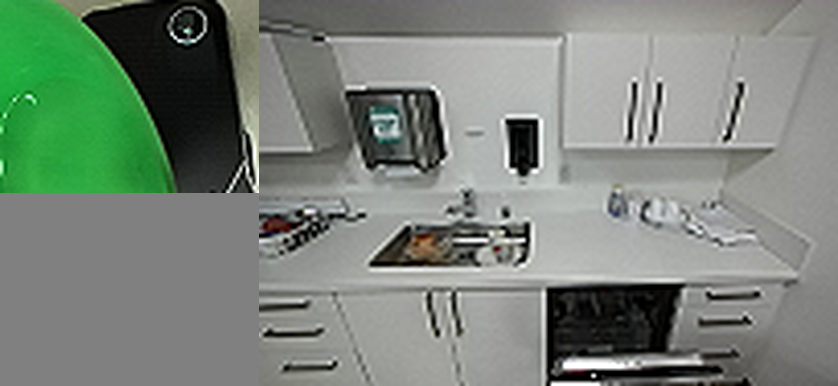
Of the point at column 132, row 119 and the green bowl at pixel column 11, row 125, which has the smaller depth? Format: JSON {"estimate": "point at column 132, row 119"}
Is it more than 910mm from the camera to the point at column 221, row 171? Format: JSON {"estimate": false}
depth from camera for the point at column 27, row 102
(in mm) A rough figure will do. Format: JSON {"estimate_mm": 182}
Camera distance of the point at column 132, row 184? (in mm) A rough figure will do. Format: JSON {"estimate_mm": 153}
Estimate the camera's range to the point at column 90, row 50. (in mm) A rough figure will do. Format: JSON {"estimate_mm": 127}
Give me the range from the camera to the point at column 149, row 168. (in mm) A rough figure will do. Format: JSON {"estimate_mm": 131}
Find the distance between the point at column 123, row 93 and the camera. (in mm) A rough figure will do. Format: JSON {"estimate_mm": 122}
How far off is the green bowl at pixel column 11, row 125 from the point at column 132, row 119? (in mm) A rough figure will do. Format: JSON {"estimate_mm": 98}
